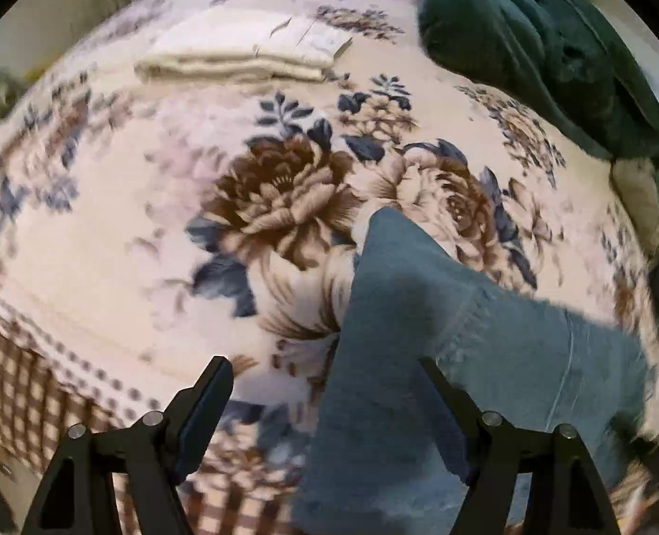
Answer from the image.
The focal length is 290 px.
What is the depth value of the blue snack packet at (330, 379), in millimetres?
This photo doesn't show any blue snack packet.
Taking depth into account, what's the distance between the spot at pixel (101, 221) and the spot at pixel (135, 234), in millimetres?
~50 millimetres
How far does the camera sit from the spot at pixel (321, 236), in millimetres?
~240 millimetres
